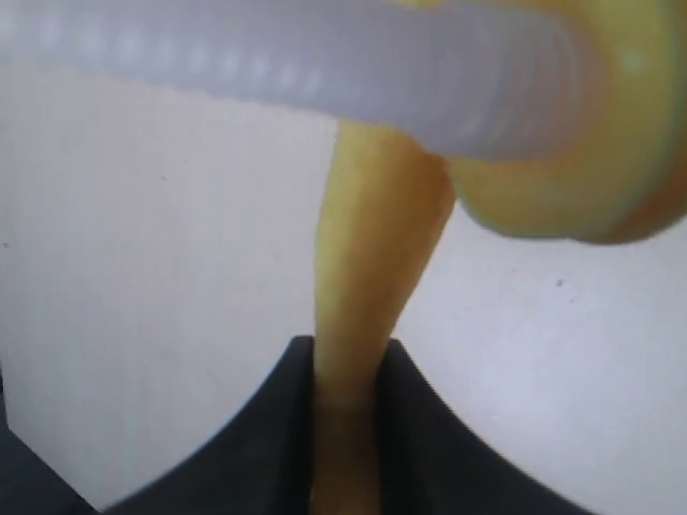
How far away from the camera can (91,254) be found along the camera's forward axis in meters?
0.39

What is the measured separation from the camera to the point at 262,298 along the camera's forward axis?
0.31m

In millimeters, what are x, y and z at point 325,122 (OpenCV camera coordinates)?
(-8, -53, 253)

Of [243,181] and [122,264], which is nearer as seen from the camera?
[243,181]

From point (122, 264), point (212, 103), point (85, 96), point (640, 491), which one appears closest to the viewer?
point (640, 491)

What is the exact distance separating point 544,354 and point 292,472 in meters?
0.18

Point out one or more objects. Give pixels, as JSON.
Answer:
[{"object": "ribbed tube", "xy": [269, 64]}]

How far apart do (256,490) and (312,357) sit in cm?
4.0

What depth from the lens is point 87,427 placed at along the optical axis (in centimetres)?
47.6

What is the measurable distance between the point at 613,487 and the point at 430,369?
9.0 centimetres

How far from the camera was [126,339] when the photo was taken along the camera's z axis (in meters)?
0.40

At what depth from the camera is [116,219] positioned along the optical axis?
0.36m

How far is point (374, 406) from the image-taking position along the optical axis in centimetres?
10.0

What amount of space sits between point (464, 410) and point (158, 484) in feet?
0.71

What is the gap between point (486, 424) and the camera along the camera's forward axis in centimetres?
25.4

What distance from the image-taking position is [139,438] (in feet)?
1.42

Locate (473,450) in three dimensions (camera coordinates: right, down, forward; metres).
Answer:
(0.018, 0.030, 0.074)

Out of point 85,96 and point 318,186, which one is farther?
point 85,96
